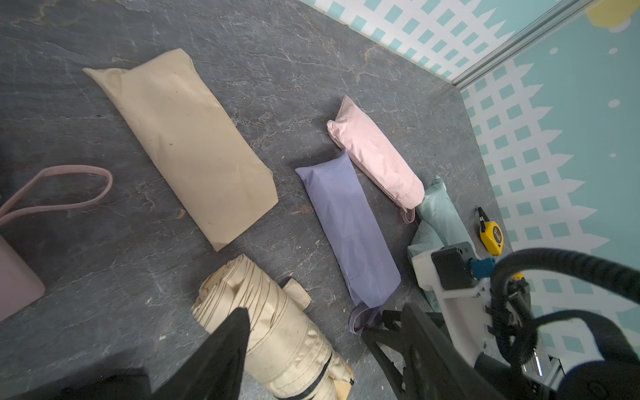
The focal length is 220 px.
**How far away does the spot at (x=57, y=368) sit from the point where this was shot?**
5.5 inches

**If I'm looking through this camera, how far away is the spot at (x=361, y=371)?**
9.9 inches

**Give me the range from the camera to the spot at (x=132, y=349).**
6.3 inches

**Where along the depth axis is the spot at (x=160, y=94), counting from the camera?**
7.4 inches

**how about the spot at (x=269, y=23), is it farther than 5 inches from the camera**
yes

